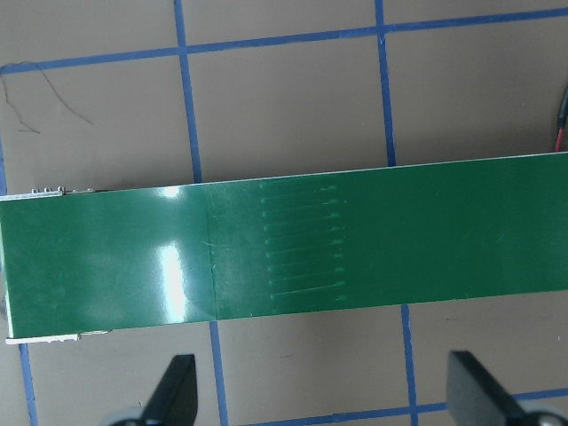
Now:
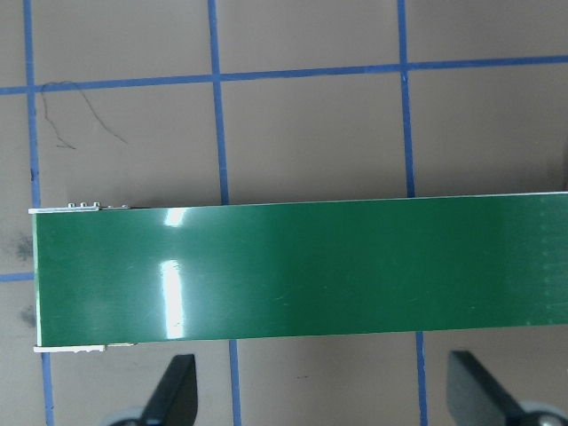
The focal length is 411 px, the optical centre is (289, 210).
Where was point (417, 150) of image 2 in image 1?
[397, 117]
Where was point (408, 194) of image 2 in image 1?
[389, 164]
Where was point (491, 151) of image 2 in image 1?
[474, 115]
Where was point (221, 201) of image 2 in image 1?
[194, 180]
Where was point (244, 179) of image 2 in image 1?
[217, 156]
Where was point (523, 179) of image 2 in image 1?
[508, 143]
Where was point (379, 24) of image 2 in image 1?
out of view
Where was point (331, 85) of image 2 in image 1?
[304, 53]
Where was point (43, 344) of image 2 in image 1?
[14, 336]
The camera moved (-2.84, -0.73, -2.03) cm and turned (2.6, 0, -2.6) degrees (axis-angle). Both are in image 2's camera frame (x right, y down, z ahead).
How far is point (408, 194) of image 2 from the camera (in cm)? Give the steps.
Match in image 1: (389, 164)
Lens distortion: small
Without the rotation = (389, 164) rotated by (-2.6, 0, 2.6) degrees = (390, 187)
Shift in x = 390 - 408 = -18 px
Pixels from centre = 390 - 289 = 101 px
Depth = (focal length · move right - pixels from centre · move ahead) / shift = (411 · (-2.84) - 101 · (-2.03)) / (-18) = (-1167.24 - (-205.03)) / (-18) = -962.21 / (-18) = 53.5 cm
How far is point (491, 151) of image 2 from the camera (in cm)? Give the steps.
Match in image 1: (474, 115)
Lens distortion: small
Without the rotation = (474, 115) rotated by (-2.6, 0, 2.6) degrees = (476, 143)
Shift in x = 476 - 491 = -15 px
Pixels from centre = 476 - 289 = 187 px
Depth = (focal length · move right - pixels from centre · move ahead) / shift = (411 · (-2.84) - 187 · (-2.03)) / (-15) = (-1167.24 - (-379.61)) / (-15) = -787.63 / (-15) = 52.5 cm
